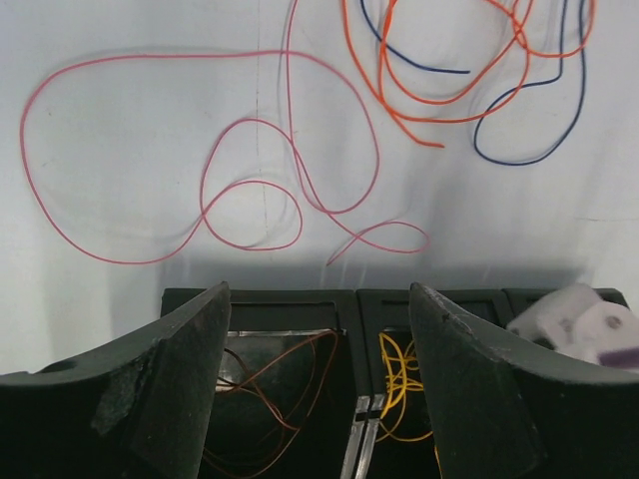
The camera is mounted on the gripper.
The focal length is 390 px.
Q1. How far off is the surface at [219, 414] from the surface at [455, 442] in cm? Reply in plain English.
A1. Approximately 25.0cm.

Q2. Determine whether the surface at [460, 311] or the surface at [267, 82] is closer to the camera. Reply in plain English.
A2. Pretty sure it's the surface at [460, 311].

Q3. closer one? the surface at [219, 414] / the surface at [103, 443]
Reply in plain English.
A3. The surface at [103, 443].

